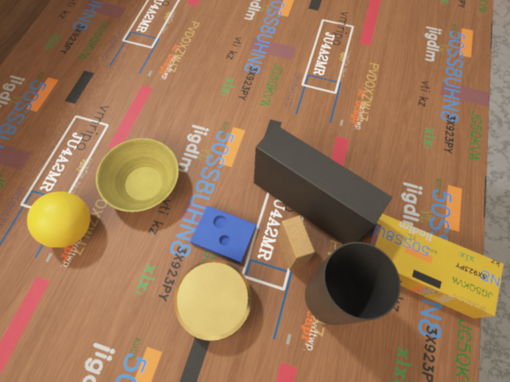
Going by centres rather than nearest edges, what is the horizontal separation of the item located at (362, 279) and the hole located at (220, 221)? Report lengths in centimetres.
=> 16.1
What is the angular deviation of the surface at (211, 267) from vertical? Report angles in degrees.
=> 90
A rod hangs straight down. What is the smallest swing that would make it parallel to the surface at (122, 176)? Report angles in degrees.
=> 42
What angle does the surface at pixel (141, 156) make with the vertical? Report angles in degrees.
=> 40
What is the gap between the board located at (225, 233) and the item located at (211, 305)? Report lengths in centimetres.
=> 1.0
